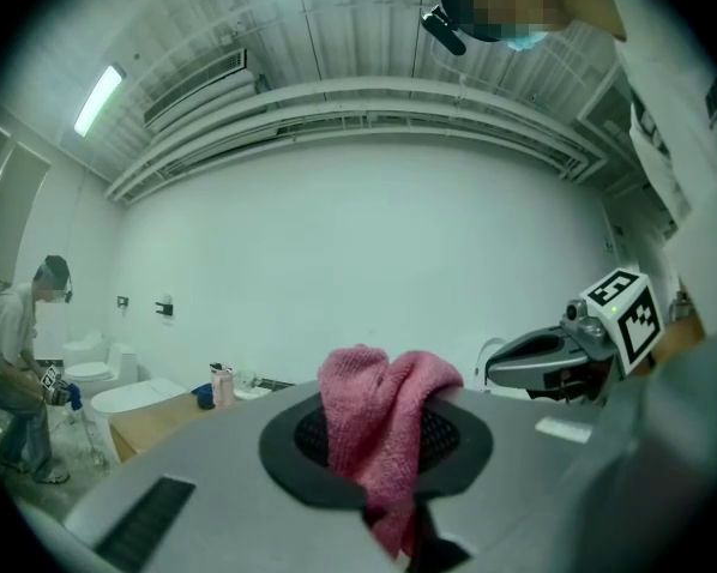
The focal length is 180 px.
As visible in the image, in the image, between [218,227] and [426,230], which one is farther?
[218,227]

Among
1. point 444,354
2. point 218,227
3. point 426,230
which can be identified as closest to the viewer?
point 444,354

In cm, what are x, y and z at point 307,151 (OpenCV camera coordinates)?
(-43.6, -113.6, 128.8)

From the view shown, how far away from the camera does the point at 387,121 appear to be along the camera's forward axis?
3.746 ft

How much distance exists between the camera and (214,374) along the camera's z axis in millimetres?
577

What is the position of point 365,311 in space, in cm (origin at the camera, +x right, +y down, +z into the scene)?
(3.7, 14.1, 102.5)

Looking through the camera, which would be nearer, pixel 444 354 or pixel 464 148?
pixel 444 354

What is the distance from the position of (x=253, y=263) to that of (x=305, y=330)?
1.959ft

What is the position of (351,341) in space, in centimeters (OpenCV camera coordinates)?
(-3.8, 31.1, 100.5)

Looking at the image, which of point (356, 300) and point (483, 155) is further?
point (483, 155)

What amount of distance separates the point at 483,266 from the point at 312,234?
113.0 cm

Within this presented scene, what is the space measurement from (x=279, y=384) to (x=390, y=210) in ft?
4.27

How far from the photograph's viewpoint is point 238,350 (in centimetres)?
106.0

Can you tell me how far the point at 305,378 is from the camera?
994mm

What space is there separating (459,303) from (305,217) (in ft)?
3.75

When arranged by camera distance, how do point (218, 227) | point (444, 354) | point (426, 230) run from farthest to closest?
point (218, 227)
point (426, 230)
point (444, 354)

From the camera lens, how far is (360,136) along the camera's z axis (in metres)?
1.27

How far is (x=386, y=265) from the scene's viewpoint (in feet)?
3.46

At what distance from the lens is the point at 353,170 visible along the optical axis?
47.36 inches

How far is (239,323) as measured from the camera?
42.90 inches

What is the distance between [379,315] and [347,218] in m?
0.65

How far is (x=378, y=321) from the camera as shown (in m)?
1.01

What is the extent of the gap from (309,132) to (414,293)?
1559 mm
